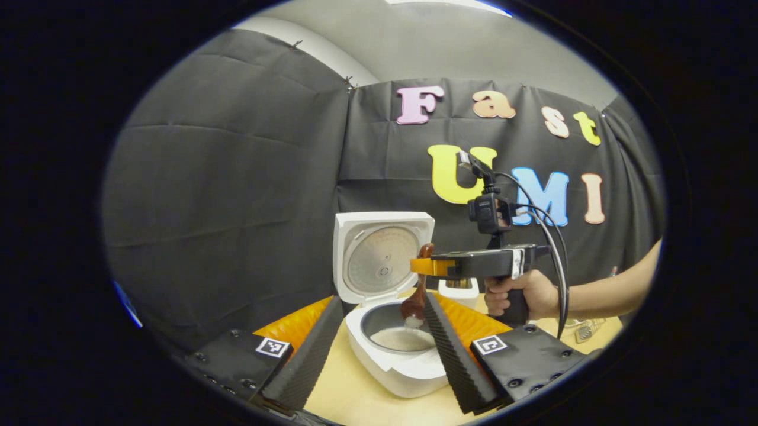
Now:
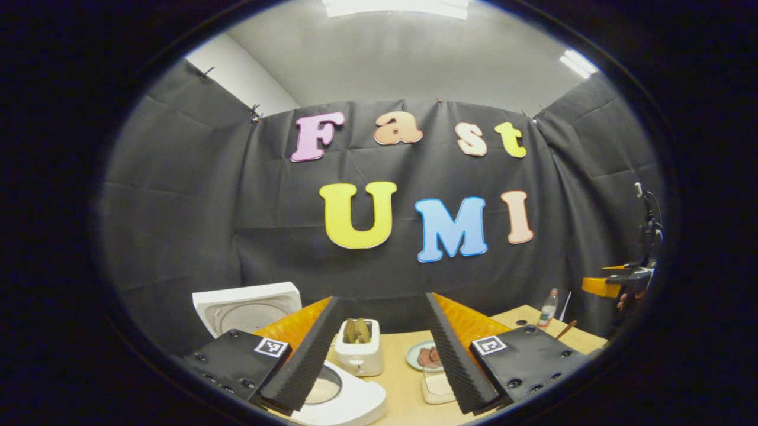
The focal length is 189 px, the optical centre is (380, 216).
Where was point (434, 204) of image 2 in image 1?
[528, 173]
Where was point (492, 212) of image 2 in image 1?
[573, 189]
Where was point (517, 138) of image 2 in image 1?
[592, 128]
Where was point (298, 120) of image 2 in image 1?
[399, 90]
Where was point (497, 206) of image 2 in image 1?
[577, 184]
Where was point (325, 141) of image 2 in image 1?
[429, 109]
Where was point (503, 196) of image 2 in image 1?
[583, 177]
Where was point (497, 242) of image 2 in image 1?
[575, 218]
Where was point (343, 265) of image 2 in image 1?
[442, 218]
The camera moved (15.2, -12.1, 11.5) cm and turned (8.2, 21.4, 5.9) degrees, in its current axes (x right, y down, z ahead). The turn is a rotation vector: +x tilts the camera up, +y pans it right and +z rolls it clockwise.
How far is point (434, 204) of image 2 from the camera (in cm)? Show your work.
Same point in image 1: (528, 173)
Lens distortion: too large to triangulate
Depth ≈ 85.5 cm
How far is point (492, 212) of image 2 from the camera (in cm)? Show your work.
Same point in image 1: (573, 189)
Lens distortion: too large to triangulate
Depth ≈ 83.8 cm
